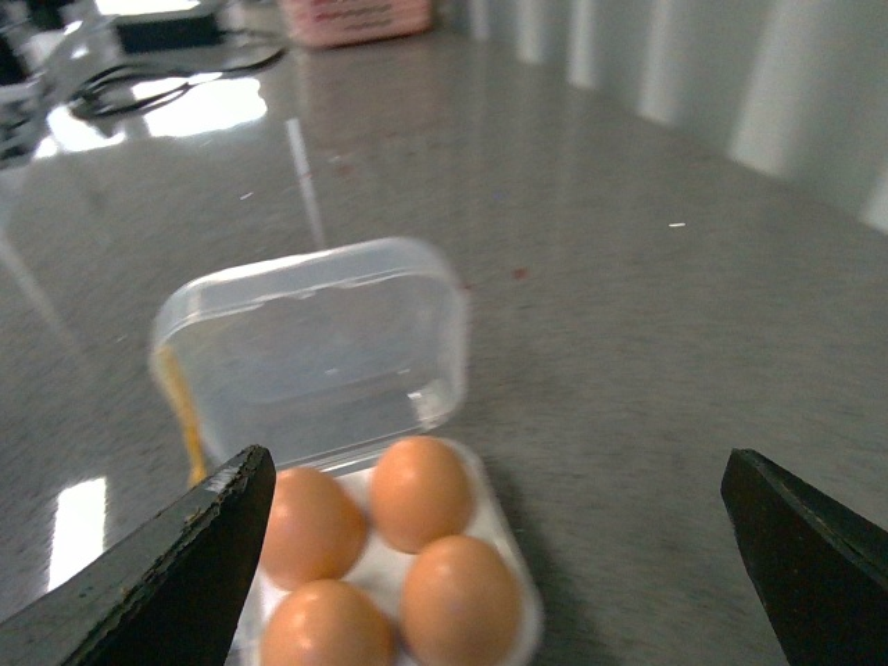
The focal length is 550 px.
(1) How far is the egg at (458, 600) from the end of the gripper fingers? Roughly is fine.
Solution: Something like 9cm.
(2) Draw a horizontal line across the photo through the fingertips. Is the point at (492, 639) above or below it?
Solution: In the photo, the point at (492, 639) is below the fingertips.
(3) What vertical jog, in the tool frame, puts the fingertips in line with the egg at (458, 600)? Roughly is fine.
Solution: You'd move 8cm down.
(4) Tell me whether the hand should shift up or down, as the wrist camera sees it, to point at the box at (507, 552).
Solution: Move down in the image.
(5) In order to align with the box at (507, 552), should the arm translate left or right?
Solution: For the box at (507, 552), it's right.
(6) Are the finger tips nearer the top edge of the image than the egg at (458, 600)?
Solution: Yes.
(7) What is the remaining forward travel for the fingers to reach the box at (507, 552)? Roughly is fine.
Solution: Approx. 6cm.
